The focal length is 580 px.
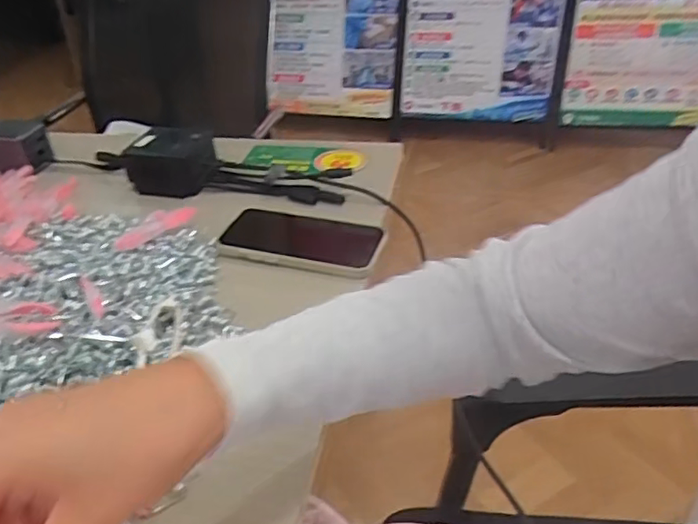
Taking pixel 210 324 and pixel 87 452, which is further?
pixel 210 324

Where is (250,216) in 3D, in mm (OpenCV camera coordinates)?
(-97, -43, 566)

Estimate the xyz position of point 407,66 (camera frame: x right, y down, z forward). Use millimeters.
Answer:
(209, -719, 2253)

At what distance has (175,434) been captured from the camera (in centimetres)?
20.7

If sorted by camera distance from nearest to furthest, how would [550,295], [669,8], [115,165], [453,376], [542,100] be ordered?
1. [550,295]
2. [453,376]
3. [115,165]
4. [669,8]
5. [542,100]

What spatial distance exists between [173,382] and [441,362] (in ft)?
0.482

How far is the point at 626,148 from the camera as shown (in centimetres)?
212.1

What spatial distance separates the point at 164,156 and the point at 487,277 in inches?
15.93

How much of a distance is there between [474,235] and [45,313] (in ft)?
5.177

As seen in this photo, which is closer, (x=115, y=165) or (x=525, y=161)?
(x=115, y=165)

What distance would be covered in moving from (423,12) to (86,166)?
6.016 feet

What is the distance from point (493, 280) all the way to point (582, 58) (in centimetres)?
206.9

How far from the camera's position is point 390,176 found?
0.713m

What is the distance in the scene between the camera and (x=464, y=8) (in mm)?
2176

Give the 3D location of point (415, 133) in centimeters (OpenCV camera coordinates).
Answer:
(25.0, -48.4, 230.6)

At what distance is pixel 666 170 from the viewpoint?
0.250m

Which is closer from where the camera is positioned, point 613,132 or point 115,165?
point 115,165

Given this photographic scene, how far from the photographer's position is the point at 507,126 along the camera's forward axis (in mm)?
2262

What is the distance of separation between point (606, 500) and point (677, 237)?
1.040 metres

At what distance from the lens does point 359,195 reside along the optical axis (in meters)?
0.598

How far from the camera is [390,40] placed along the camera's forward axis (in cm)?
227.6

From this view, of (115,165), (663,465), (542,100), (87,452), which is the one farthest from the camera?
(542,100)

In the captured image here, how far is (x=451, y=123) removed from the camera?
2.281 metres
